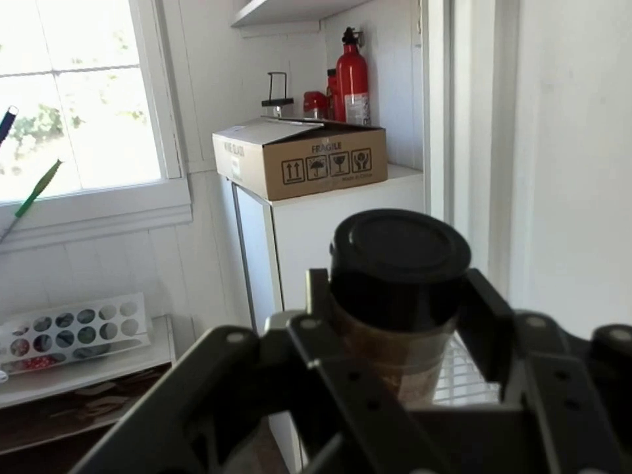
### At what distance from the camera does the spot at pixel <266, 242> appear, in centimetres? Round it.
100 centimetres

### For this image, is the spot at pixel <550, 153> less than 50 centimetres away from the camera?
yes

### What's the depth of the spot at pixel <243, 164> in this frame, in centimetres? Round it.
107 centimetres

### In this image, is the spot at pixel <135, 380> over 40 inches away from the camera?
yes

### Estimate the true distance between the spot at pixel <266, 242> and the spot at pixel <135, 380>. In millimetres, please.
675 millimetres

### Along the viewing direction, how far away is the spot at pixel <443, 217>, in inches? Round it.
17 inches

